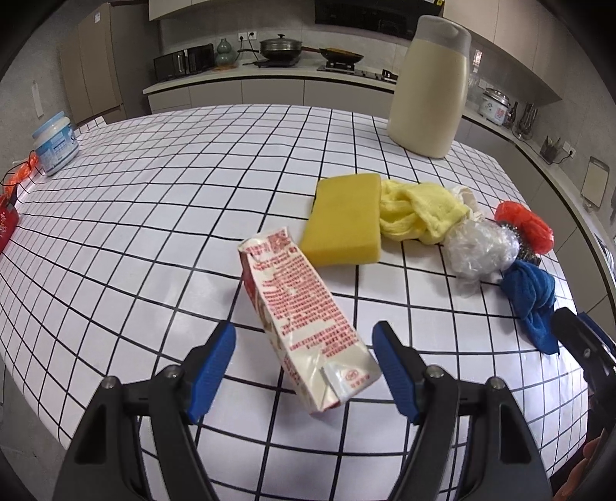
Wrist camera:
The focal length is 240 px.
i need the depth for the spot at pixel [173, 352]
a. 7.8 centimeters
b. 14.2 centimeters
b
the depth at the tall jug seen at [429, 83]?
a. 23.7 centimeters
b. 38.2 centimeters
a
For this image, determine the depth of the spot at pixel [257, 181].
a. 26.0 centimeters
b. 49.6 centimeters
a
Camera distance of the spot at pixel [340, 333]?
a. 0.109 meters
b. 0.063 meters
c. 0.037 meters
a
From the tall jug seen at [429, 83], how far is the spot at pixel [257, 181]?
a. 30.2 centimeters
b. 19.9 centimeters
a
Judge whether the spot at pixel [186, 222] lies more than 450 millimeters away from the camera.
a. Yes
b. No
b
